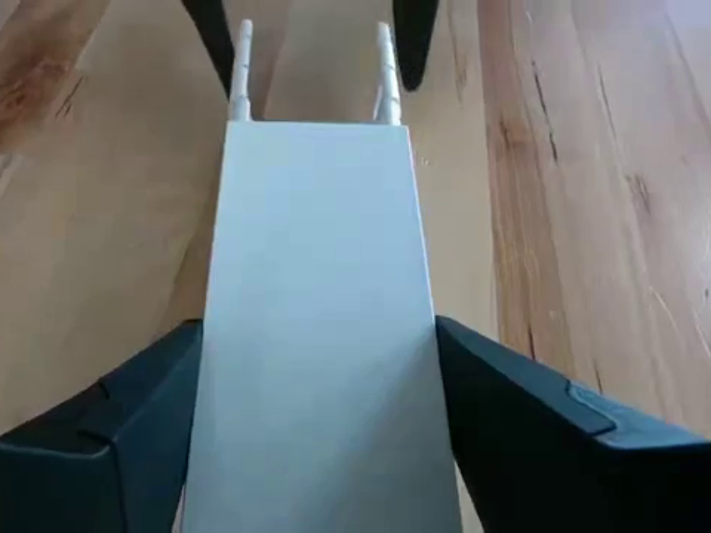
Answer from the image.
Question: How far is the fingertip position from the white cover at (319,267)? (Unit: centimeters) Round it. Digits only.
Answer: 2

